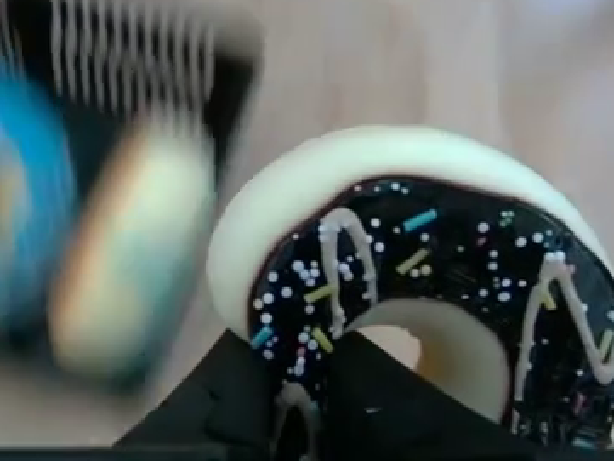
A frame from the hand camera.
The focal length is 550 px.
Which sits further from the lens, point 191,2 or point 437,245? point 191,2
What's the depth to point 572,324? 10.4 cm from the camera.
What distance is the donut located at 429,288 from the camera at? 9.7 cm.
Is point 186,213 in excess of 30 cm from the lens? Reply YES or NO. NO
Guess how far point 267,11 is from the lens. Somewhere near 29.5 cm.
